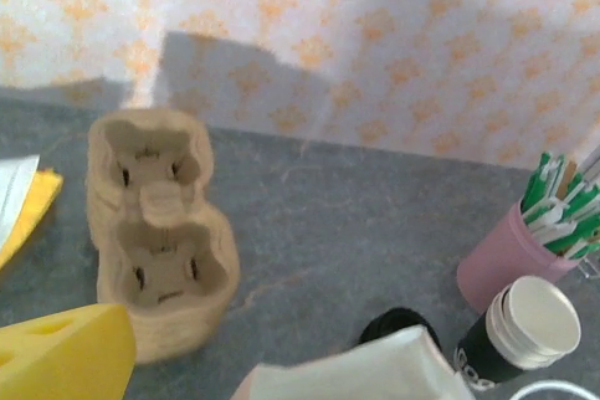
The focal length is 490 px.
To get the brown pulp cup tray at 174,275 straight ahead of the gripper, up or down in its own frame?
down

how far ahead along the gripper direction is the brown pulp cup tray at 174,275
~0.269 meters

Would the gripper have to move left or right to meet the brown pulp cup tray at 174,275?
left

